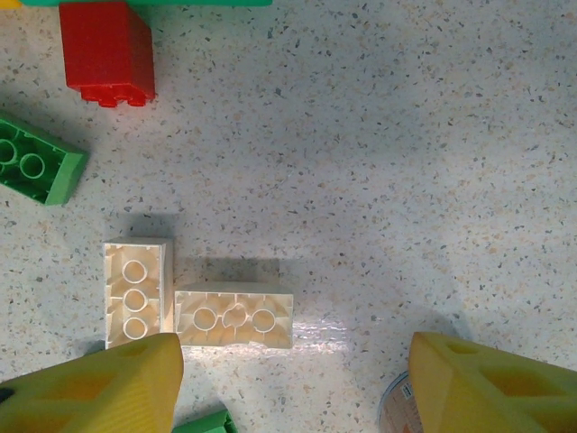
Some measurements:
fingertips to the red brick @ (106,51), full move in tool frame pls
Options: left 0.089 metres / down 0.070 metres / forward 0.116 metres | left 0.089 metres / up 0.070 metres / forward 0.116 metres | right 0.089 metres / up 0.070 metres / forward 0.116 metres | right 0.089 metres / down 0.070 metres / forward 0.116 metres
left 0.089 metres / up 0.070 metres / forward 0.116 metres
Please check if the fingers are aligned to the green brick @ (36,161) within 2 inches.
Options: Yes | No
No
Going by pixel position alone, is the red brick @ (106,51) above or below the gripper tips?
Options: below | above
above
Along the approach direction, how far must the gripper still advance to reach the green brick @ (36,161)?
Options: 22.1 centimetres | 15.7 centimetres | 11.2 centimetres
11.2 centimetres
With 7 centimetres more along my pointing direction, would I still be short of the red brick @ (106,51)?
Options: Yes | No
Yes
